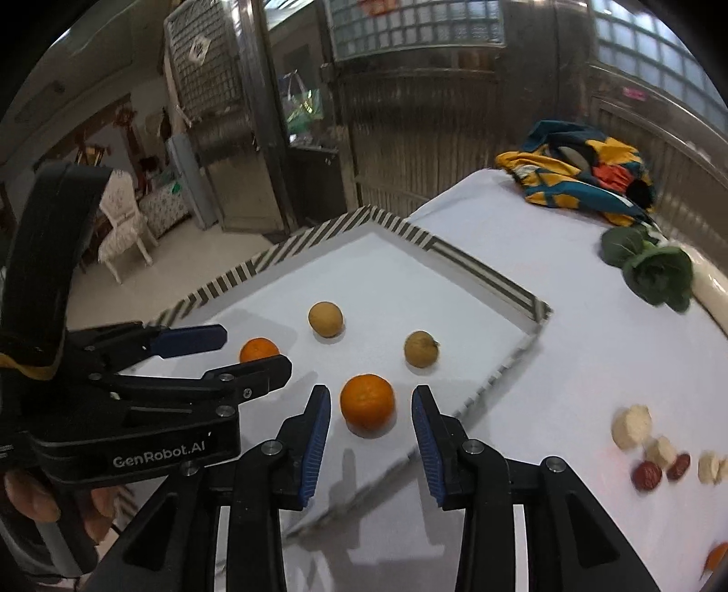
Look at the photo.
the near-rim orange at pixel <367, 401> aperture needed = 3.3 centimetres
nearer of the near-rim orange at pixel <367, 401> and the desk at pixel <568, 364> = the near-rim orange
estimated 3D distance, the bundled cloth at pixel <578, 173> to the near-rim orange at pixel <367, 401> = 46.0 centimetres
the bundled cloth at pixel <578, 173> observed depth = 30.0 centimetres
